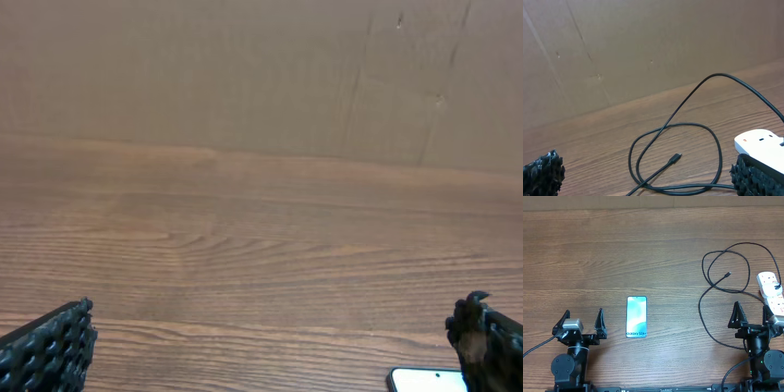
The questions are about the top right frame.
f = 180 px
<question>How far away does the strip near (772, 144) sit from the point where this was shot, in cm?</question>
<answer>24.6 cm</answer>
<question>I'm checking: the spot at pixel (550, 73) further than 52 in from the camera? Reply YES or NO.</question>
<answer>NO</answer>
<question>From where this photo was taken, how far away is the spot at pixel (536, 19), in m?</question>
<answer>0.536 m</answer>
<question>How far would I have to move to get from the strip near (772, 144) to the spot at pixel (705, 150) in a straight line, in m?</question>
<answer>0.122 m</answer>
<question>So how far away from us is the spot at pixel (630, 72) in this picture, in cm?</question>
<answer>61.5 cm</answer>
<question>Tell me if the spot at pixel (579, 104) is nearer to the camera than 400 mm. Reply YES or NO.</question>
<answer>NO</answer>
